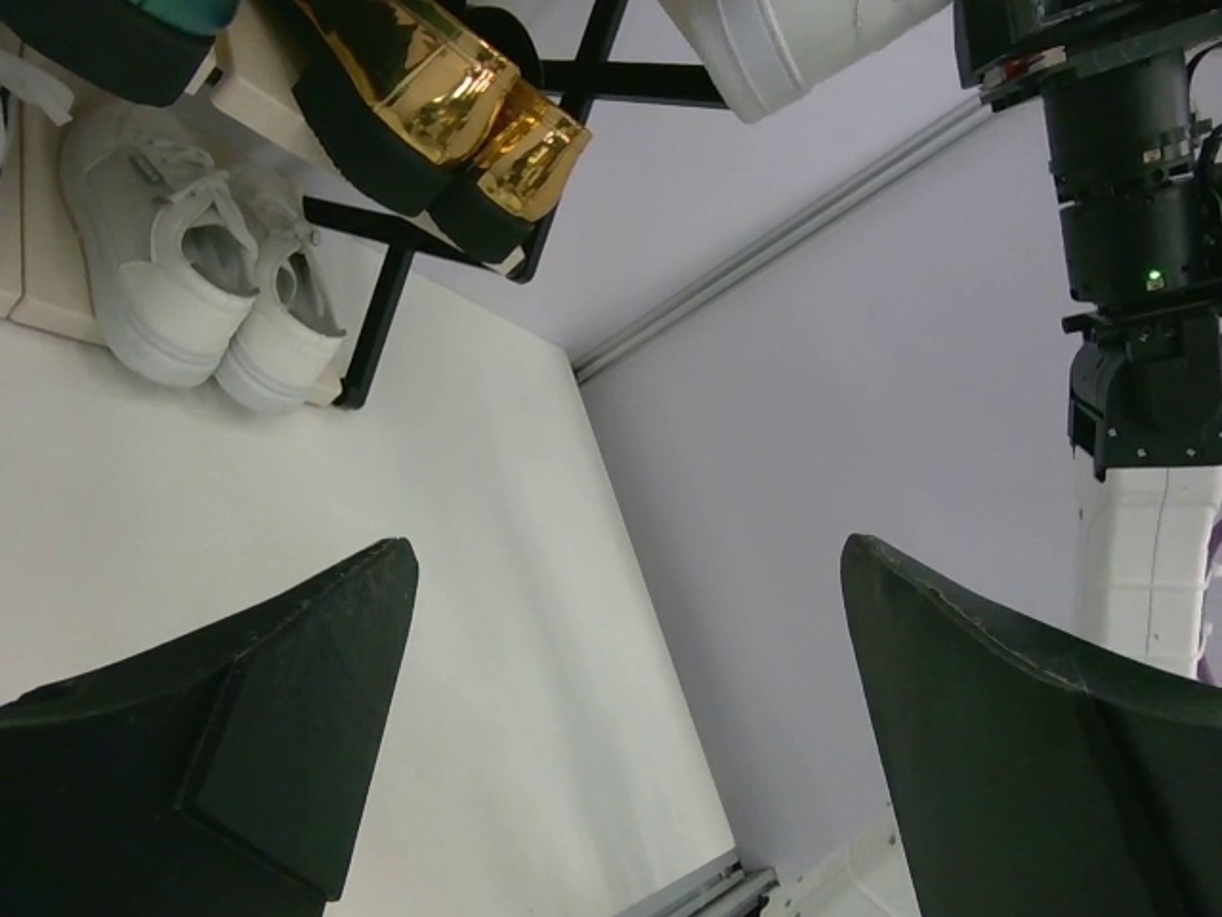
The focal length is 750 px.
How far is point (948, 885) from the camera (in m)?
0.100
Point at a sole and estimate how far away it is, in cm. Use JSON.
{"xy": [134, 56], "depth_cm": 27.6}
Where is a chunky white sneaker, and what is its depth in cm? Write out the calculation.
Pixel: (172, 249)
Endpoints: (87, 262), (242, 221)
Size in the image = √((242 − 87)² + (262 − 221)²) = 160 px
Physical size ≈ 9.8 cm
Distance from the camera = focal length × physical size ÷ size in the image = 750 × 9.8 ÷ 160 = 45.9 cm
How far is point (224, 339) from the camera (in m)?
0.484
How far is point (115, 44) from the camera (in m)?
0.270
